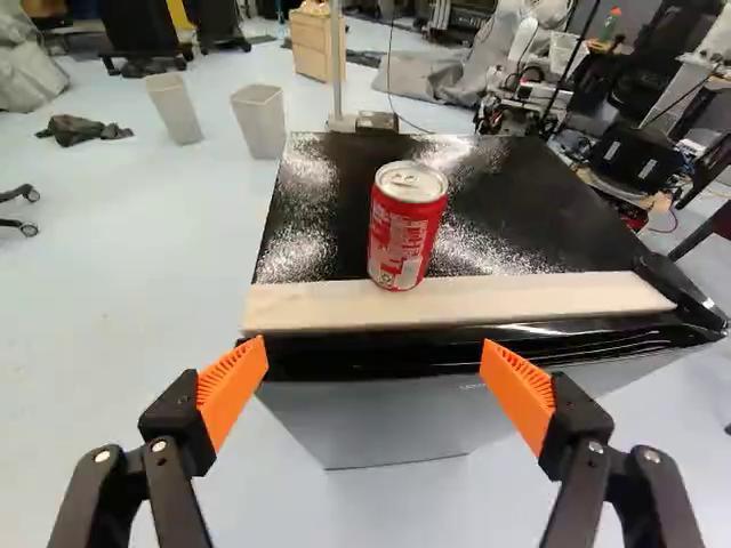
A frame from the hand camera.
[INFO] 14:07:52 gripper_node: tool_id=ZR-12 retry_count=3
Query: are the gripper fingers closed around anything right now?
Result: No, they're open and empty.
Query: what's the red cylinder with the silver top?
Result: A drink can.
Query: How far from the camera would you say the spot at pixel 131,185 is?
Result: About 1.682 m
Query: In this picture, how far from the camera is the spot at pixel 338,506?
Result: About 0.785 m
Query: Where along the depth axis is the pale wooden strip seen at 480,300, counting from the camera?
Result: About 0.268 m
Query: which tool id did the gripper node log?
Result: ZR-12
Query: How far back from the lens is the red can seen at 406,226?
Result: About 0.208 m
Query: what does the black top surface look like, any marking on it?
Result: It's glossy black with patches of white speckles.
